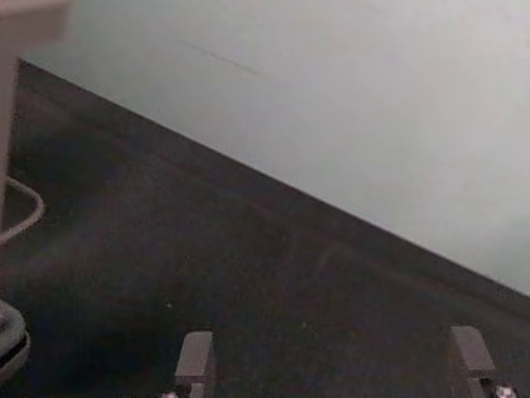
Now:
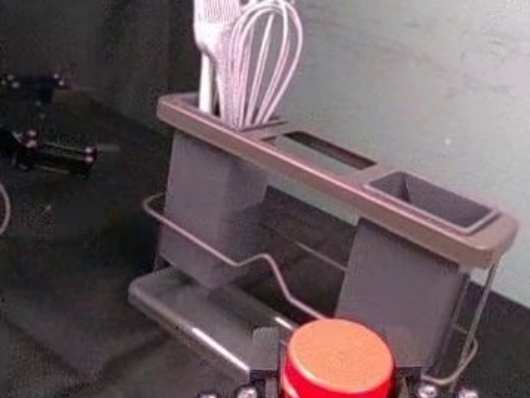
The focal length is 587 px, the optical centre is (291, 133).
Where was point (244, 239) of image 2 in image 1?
out of view
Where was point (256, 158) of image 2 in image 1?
out of view
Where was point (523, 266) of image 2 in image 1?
[279, 124]
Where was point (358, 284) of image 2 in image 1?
out of view
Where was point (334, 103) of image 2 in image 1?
out of view
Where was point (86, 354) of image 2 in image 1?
out of view
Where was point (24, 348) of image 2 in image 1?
out of view
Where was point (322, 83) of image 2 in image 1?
out of view
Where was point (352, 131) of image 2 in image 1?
out of view
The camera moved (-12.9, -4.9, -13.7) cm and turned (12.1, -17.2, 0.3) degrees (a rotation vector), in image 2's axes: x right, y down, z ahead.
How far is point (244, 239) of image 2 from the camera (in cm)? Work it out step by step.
In image 1: out of view, so can't triangulate
Depth ≈ 41.2 cm
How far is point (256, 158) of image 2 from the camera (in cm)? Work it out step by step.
In image 1: out of view, so can't triangulate
Depth ≈ 34.8 cm
